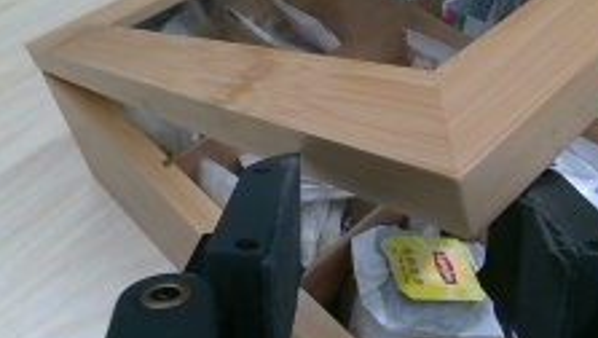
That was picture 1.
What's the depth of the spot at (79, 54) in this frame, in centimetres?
~22.7 cm
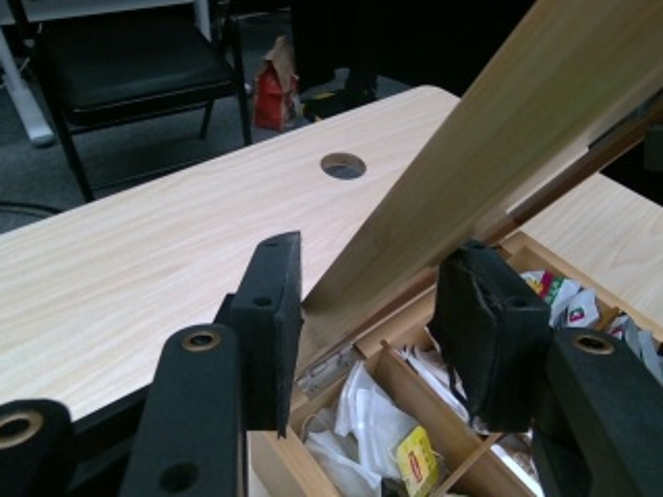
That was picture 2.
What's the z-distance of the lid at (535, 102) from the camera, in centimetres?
~5.3 cm
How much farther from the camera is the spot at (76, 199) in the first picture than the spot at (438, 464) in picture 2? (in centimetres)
8.3 cm
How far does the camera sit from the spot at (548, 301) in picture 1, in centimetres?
~7.4 cm
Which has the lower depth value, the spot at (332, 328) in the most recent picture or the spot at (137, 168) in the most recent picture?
The spot at (332, 328) in the most recent picture
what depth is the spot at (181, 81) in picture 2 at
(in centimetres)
~102.5 cm
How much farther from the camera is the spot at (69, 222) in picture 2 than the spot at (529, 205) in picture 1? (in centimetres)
30.8 cm
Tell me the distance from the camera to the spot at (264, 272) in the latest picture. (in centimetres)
~8.7 cm
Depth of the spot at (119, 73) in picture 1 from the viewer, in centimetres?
~19.5 cm
